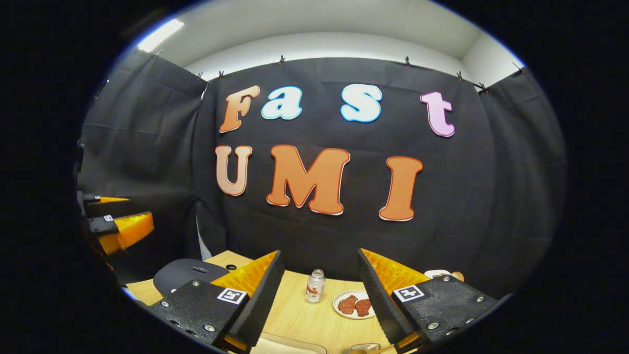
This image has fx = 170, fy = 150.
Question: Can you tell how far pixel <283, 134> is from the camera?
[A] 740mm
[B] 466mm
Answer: A

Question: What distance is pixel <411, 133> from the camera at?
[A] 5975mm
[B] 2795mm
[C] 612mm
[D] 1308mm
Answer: C

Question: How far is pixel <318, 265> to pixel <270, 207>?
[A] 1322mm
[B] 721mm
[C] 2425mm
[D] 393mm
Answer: D

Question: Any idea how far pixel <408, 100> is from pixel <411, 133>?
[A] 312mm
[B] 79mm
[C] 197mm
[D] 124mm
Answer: C

